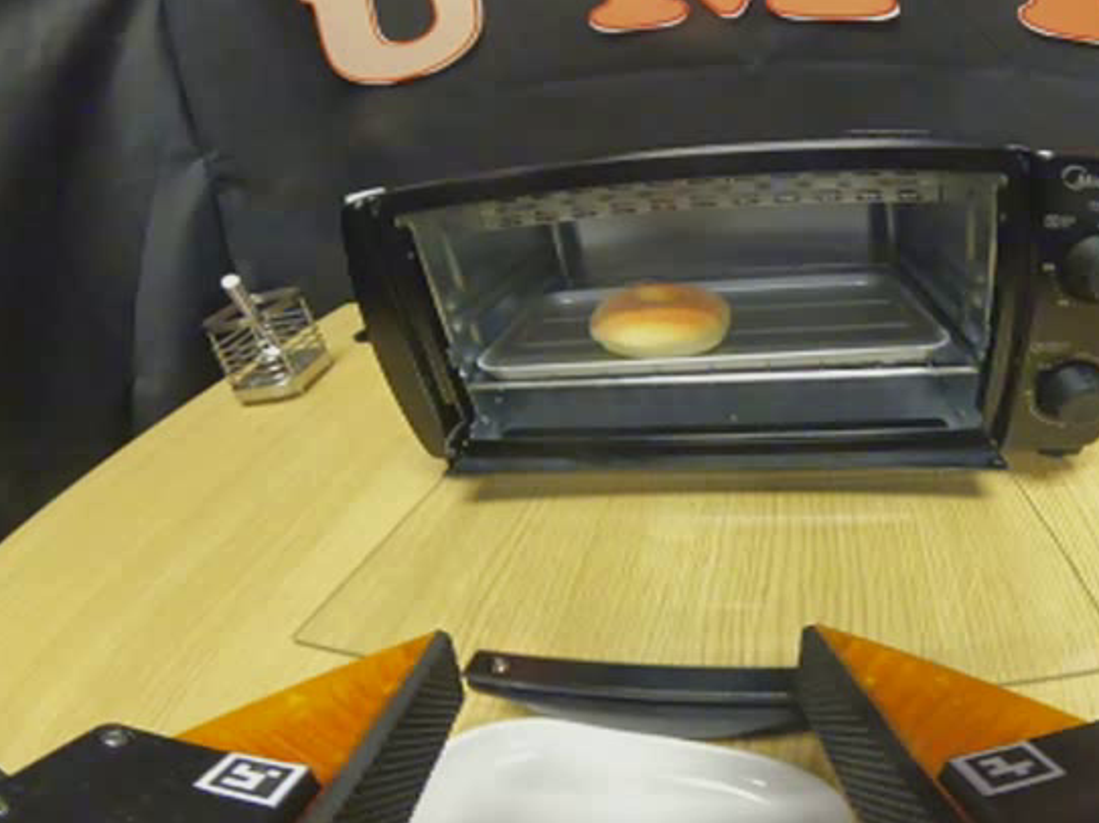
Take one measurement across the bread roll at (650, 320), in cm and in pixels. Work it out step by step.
Physical size ≈ 7.3 cm
Endpoints: (588, 325), (728, 316)
Size in pixels = √((728 − 588)² + (325 − 316)²) = 140 px
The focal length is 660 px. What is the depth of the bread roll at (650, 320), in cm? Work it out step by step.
Depth = focal length × physical size / size in pixels = 660 × 7.3 / 140 = 34.4 cm
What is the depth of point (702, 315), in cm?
33.6
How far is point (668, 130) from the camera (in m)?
0.693
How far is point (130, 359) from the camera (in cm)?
82.7
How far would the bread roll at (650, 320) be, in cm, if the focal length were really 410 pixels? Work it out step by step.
Depth = focal length × physical size / size in pixels = 410 × 7.3 / 140 = 21.4 cm
